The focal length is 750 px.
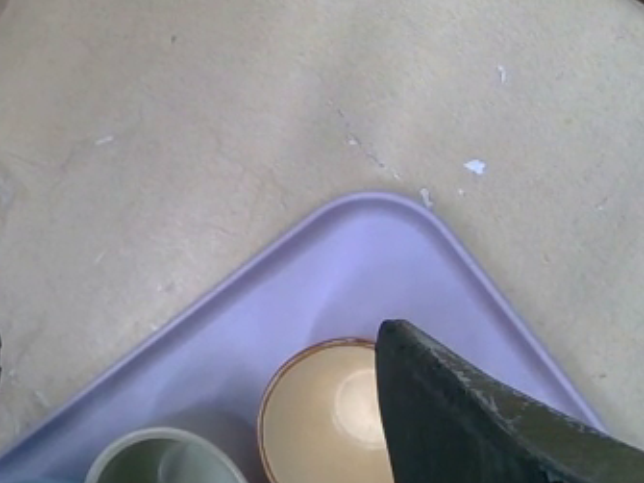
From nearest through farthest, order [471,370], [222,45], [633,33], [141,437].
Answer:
[471,370] < [141,437] < [633,33] < [222,45]

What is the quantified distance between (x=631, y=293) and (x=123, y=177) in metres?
0.21

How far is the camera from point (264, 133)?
311 mm

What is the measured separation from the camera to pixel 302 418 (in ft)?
0.83

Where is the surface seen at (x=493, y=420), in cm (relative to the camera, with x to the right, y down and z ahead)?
(2.1, 2.2, 9.8)

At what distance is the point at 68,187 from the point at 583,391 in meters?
0.23

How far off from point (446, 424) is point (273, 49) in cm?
23.0

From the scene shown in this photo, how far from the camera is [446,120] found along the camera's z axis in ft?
0.98

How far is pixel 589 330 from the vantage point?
0.29m

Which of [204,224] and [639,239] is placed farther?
[204,224]

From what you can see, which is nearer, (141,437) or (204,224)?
(141,437)

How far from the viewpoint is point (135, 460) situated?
284mm

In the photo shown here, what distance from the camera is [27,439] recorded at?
319 mm

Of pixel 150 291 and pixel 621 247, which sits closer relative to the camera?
pixel 621 247

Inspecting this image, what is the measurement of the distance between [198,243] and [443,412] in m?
0.22

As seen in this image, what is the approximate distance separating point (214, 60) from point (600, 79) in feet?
0.50

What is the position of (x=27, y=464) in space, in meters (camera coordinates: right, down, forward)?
(-0.132, 0.100, 0.325)

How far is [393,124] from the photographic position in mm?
302

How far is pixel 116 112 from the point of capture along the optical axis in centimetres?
32.2

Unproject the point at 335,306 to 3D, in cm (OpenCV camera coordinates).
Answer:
(0.4, 2.6, 30.1)

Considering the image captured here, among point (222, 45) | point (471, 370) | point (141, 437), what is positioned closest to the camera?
point (471, 370)

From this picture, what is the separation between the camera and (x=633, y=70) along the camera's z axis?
287 millimetres

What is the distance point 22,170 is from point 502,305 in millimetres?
215
